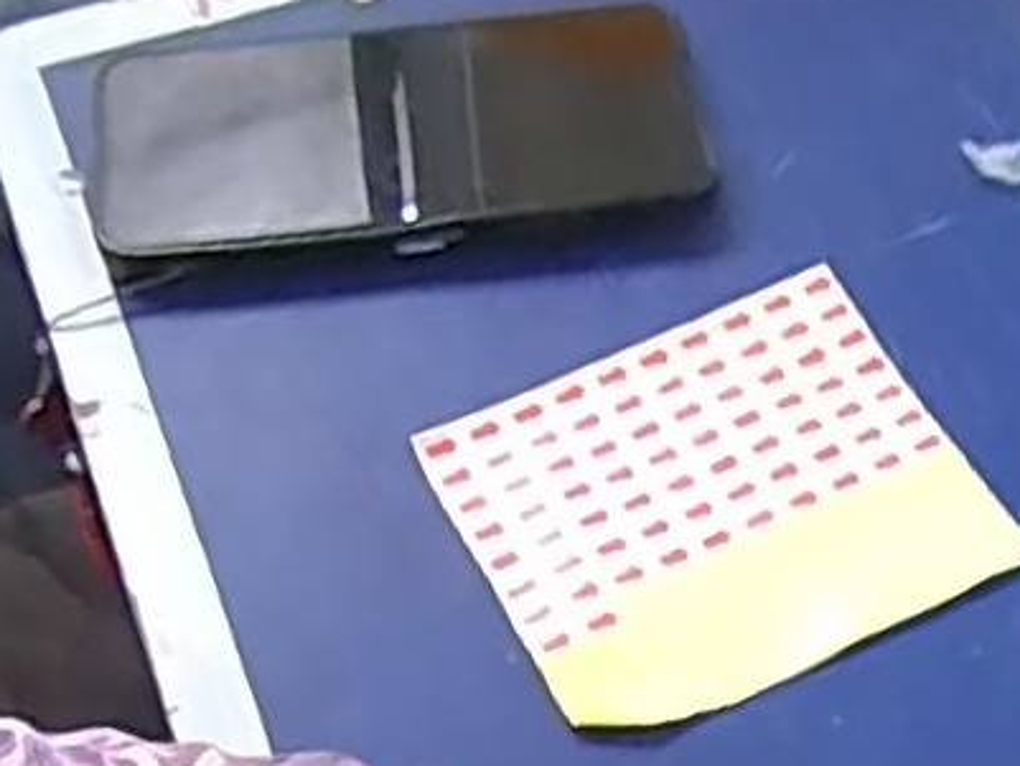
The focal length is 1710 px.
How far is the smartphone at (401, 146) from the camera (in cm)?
47.9
